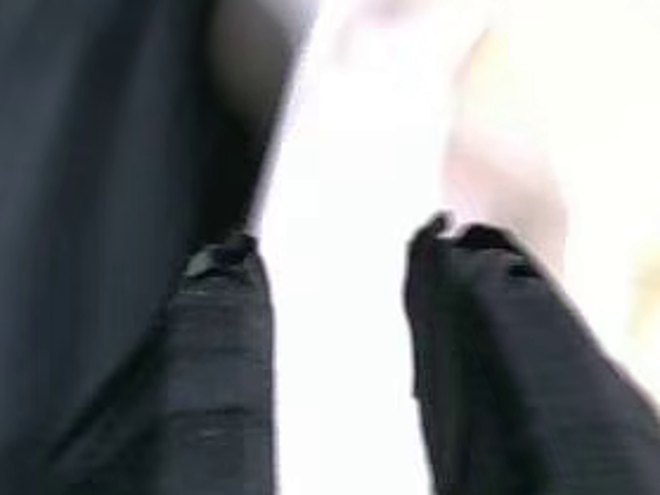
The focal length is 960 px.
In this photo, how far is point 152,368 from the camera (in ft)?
0.24

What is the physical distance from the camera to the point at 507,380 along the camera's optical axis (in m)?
0.07

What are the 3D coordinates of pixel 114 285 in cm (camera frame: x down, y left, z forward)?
(0.7, 4.0, 17.7)

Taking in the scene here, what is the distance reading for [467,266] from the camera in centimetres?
8.9

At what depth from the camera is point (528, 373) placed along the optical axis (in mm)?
75

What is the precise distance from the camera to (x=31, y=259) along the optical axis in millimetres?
173

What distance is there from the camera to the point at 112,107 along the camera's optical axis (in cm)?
19.4

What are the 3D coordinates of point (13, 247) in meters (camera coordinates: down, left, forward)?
(0.000, 0.058, 0.173)

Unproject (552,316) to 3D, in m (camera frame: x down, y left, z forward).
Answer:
(0.006, -0.018, 0.081)

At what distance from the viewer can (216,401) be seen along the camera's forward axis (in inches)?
2.75

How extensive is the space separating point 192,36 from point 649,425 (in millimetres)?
158

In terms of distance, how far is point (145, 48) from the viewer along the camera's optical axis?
0.667 ft

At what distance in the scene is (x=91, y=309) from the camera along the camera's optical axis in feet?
0.57
